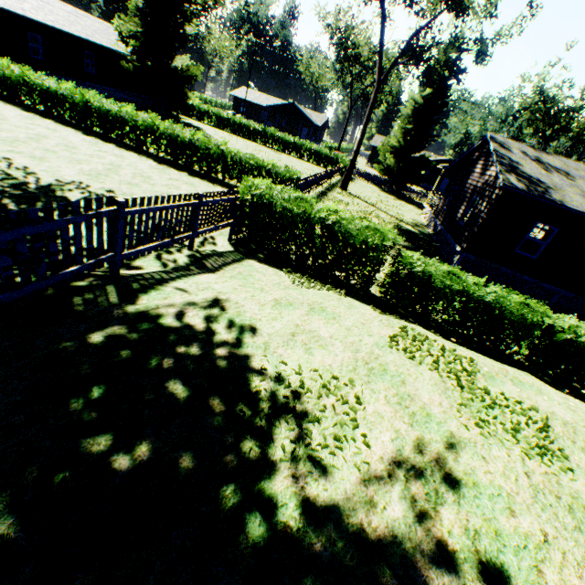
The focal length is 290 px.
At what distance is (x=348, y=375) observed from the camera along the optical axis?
166 inches

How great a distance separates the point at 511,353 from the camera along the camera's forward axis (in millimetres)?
8445

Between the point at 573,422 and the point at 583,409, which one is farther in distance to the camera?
the point at 583,409

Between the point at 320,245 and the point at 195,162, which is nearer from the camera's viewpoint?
the point at 320,245

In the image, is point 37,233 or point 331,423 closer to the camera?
point 331,423

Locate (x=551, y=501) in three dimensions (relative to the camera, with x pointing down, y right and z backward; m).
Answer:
(2.15, 2.66, -3.01)

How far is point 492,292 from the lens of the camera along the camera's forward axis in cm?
809

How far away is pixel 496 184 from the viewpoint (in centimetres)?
1427

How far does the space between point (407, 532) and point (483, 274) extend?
17496 millimetres

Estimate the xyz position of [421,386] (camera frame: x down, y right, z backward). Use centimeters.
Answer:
(141, 194, -440)

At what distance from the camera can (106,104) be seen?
54.0 ft

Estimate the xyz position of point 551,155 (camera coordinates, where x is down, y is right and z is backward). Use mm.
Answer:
(-7526, 14272, -16109)

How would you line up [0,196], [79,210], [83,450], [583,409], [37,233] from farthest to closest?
[0,196] → [583,409] → [79,210] → [37,233] → [83,450]

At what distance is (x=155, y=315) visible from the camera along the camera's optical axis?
4.43 m

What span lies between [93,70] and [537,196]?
38162 millimetres

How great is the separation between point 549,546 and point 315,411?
232 cm

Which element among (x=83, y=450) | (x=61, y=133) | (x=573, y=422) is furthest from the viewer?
(x=61, y=133)

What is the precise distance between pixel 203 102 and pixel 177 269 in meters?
83.6

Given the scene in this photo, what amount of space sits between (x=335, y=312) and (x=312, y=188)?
17.0 m

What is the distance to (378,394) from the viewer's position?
398 cm

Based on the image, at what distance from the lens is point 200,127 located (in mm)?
34750

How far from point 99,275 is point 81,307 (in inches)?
46.5

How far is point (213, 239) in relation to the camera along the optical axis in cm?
973
